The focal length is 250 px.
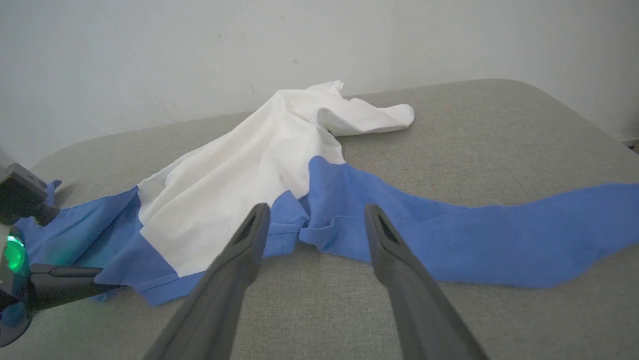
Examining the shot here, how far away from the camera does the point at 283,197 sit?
0.716ft

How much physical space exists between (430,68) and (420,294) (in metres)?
0.625

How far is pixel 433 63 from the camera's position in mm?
561

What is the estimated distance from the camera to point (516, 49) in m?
0.529

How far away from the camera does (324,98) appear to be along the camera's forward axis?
0.321 m

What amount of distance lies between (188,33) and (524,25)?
2.383 ft

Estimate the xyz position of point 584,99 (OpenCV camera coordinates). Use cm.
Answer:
(68.0, -20.4, 59.6)

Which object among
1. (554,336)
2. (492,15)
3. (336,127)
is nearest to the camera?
(554,336)

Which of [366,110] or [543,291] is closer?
[543,291]

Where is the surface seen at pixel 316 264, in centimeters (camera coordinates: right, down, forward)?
(-0.2, 7.4, 21.6)

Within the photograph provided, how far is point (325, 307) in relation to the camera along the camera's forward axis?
193 mm

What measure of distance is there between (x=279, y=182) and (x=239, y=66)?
0.455 meters

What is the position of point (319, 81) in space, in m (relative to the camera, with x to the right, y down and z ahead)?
(0.001, -0.238, 0.602)

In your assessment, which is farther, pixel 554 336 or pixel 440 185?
pixel 440 185

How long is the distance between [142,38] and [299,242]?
63.3 cm

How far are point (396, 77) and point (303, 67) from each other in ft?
0.736

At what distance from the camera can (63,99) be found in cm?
66.4

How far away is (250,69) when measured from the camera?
1.935ft

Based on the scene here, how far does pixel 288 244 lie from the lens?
192 mm

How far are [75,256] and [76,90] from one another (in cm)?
65.6

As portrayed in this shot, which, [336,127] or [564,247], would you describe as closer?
[564,247]

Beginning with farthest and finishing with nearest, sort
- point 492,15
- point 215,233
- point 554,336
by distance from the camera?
point 492,15, point 215,233, point 554,336

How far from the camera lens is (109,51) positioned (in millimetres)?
570
